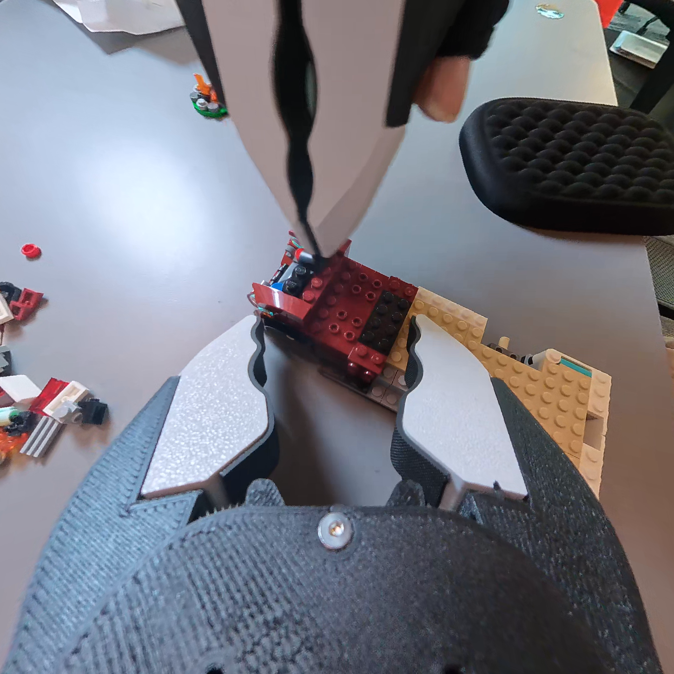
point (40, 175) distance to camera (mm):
182
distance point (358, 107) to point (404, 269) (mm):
112
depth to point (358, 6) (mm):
65
